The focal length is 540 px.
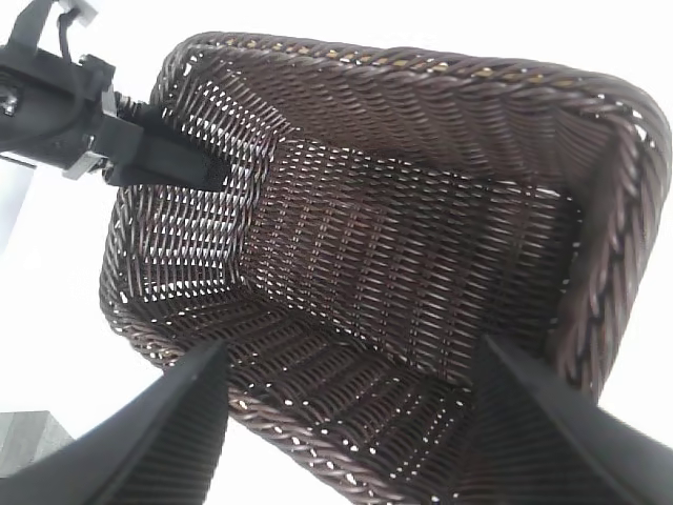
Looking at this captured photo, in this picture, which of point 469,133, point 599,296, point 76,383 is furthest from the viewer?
point 76,383

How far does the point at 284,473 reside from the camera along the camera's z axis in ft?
1.172

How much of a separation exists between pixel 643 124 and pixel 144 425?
0.566ft

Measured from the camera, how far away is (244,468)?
374mm

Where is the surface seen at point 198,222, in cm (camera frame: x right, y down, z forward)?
(-9.9, -1.3, 37.6)

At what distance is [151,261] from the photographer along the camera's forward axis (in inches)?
14.14

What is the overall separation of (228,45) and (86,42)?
1.391ft

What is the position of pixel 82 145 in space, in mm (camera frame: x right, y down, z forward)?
(-137, -51, 290)

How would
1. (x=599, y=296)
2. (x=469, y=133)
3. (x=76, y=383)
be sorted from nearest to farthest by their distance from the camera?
(x=599, y=296), (x=469, y=133), (x=76, y=383)

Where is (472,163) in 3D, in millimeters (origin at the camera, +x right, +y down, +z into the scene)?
(73, -43, 299)

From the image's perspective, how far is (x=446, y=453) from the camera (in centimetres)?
24.3

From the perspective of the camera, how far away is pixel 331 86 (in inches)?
11.23

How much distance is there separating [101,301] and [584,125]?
0.292m

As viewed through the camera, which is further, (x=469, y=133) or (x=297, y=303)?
(x=297, y=303)

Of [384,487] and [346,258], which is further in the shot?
[346,258]

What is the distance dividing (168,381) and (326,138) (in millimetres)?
289

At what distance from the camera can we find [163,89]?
1.133 feet

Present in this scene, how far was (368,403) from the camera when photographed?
0.274 metres

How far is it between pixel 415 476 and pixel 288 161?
0.243 meters

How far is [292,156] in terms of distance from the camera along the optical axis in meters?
0.397

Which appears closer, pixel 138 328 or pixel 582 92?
pixel 582 92

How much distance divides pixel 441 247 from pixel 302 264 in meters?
0.101

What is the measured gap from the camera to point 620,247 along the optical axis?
173 mm
